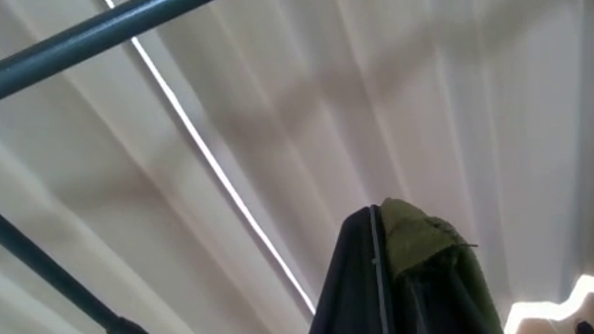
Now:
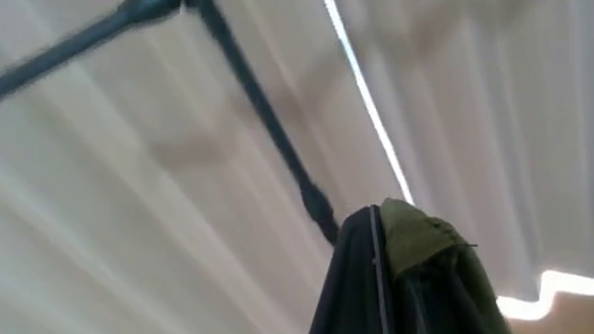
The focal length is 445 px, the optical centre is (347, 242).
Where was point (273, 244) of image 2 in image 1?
[147, 318]
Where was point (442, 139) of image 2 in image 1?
[322, 213]
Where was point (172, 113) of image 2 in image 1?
[1, 196]
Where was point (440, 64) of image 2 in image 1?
[309, 142]
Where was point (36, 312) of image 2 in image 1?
out of view
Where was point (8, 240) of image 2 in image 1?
out of view
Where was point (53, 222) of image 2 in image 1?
out of view
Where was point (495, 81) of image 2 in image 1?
[372, 157]
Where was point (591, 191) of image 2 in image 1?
[489, 257]
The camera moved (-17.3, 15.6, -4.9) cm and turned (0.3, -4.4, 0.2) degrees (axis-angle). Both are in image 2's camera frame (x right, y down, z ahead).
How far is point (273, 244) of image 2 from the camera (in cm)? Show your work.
In image 1: (147, 318)
Lens distortion: small
Without the rotation = (147, 318) rotated by (-0.3, 4.4, -0.2) degrees = (187, 319)
Parallax in x = 187 - 273 = -86 px
Pixels from centre = 187 - 347 = -160 px
Depth = (focal length * move right - pixels from centre * move ahead) / parallax = (445 * (-17.3) - (-160) * (-4.9)) / (-86) = (-7698.5 - 784) / (-86) = -8482.5 / (-86) = 98.6 cm
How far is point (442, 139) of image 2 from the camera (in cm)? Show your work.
In image 1: (322, 213)
Lens distortion: small
Without the rotation = (322, 213) rotated by (-0.3, 4.4, -0.2) degrees = (356, 215)
Parallax in x = 356 - 442 = -86 px
Pixels from centre = 356 - 347 = 9 px
Depth = (focal length * move right - pixels from centre * move ahead) / parallax = (445 * (-17.3) - 9 * (-4.9)) / (-86) = (-7698.5 - (-44.1)) / (-86) = -7654.4 / (-86) = 89.0 cm
